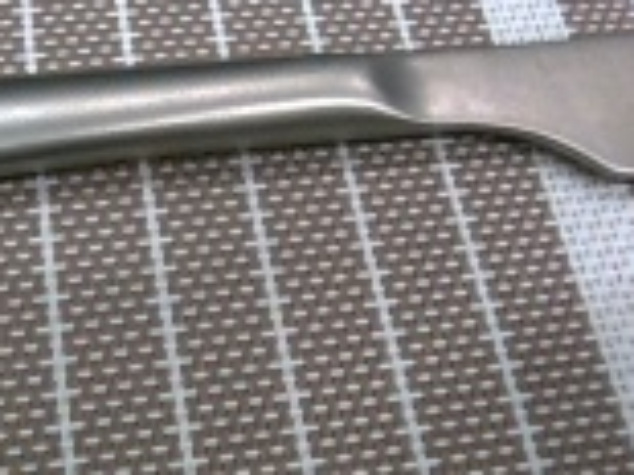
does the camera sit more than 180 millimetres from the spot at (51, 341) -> nope
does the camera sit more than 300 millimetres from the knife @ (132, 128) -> nope
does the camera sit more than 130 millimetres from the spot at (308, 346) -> nope
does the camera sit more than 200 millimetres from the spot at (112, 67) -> nope
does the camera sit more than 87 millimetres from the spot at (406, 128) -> yep
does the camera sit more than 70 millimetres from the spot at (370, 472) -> yep
